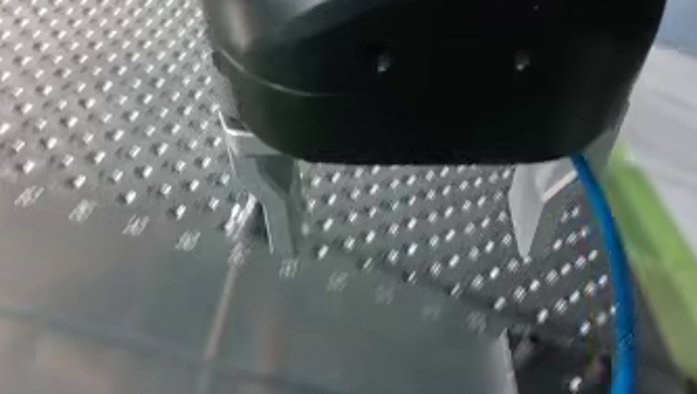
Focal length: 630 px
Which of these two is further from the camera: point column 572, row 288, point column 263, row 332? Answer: Point column 572, row 288.
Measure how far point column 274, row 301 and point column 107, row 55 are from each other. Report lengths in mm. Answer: ~191 mm.
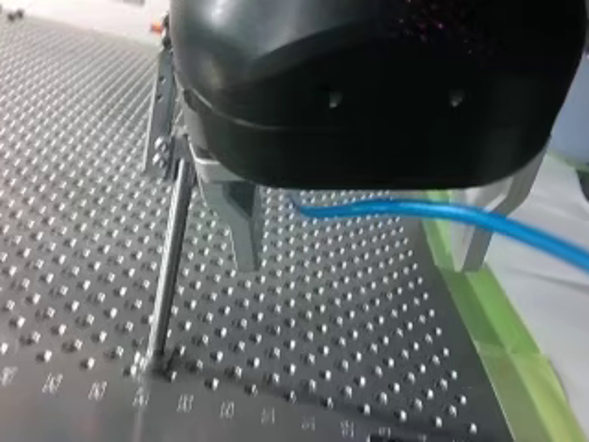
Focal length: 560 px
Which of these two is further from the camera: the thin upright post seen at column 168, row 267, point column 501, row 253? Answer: Point column 501, row 253.
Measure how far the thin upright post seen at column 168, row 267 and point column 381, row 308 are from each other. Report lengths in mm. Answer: ~170 mm.
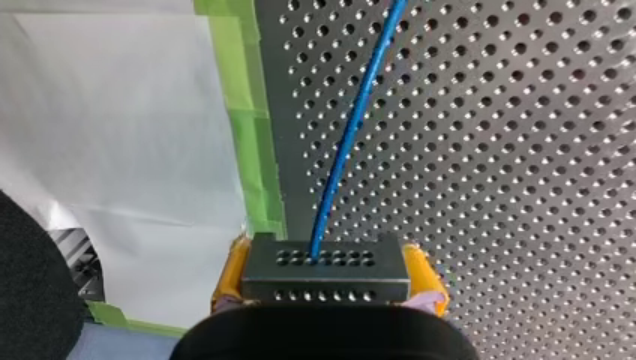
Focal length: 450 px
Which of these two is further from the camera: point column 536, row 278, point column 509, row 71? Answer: Point column 536, row 278.
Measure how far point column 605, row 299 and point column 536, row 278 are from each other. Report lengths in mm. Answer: ~66 mm.
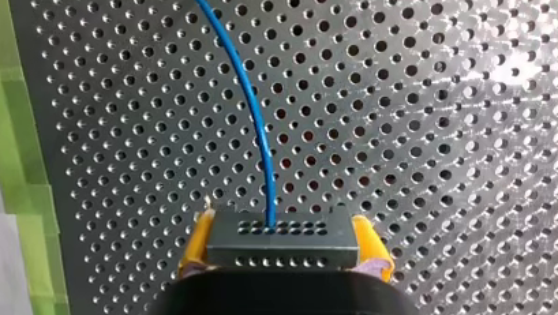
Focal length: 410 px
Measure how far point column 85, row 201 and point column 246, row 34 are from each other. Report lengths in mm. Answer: ~202 mm.
